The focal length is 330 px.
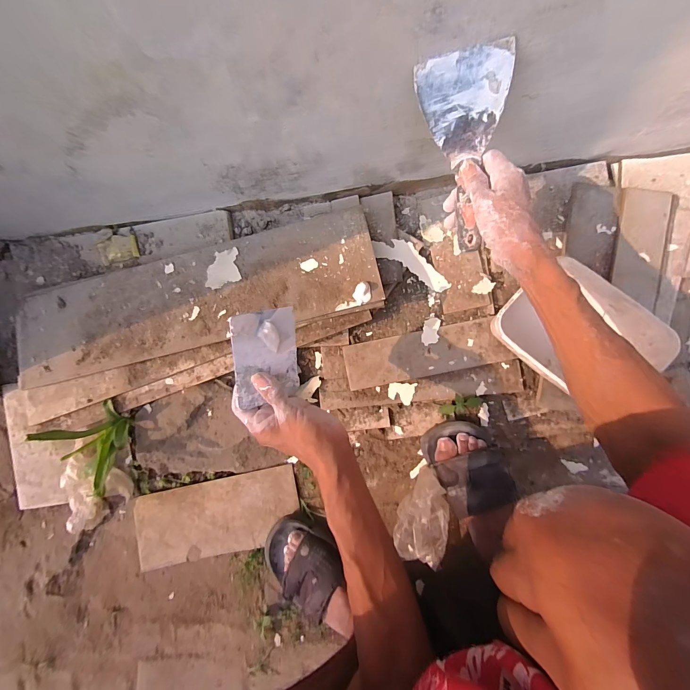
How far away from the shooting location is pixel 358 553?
334 mm

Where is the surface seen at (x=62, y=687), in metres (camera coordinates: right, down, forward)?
(-0.531, 0.644, 0.628)

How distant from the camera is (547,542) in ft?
0.602

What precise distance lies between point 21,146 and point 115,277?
191 mm

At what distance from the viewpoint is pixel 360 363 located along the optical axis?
0.549 metres

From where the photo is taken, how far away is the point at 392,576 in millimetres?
342

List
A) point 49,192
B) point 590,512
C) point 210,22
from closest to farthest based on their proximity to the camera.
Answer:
point 590,512 < point 210,22 < point 49,192

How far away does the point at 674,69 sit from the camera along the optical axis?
1.276ft

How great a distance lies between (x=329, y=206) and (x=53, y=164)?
37.0cm

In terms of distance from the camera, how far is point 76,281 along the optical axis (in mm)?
553

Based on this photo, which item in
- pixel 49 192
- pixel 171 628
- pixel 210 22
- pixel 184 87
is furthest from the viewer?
pixel 171 628

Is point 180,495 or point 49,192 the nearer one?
point 49,192

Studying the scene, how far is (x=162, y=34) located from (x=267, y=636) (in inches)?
32.50

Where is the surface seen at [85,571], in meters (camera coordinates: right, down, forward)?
(-0.501, 0.438, 0.645)

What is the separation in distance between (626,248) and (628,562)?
52.5 cm

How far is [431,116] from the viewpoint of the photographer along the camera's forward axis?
36.2cm

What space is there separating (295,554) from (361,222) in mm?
539

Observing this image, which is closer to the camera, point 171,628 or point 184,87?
point 184,87

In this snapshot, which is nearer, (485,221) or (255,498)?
(485,221)

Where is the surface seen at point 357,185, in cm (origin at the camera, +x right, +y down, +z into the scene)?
(2.0, -25.7, 53.9)

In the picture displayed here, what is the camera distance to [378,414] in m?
0.575

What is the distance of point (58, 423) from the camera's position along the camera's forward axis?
1.863 feet

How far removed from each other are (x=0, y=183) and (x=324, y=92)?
443mm
